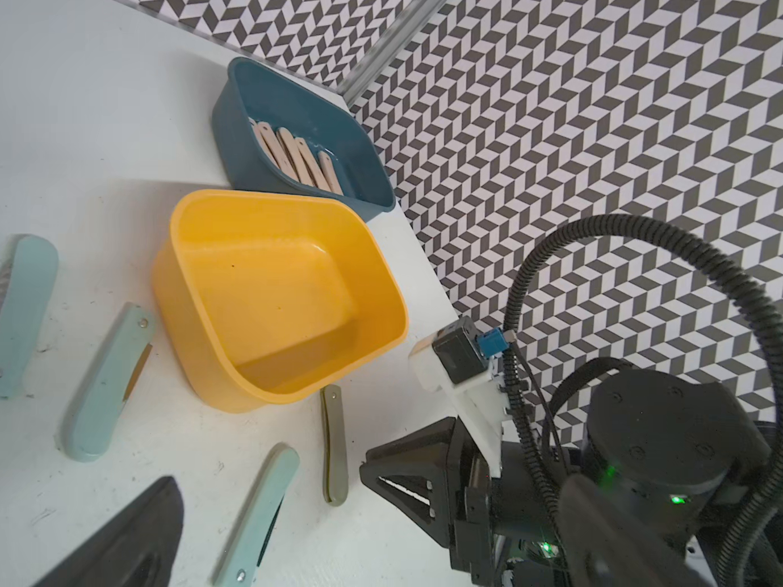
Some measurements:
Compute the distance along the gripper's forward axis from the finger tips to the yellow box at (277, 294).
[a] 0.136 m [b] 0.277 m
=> [b] 0.277 m
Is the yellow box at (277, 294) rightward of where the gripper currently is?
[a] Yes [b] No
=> [b] No
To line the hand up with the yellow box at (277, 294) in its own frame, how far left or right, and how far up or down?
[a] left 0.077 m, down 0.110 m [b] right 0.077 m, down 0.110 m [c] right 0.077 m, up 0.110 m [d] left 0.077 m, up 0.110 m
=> [a] left 0.077 m, down 0.110 m
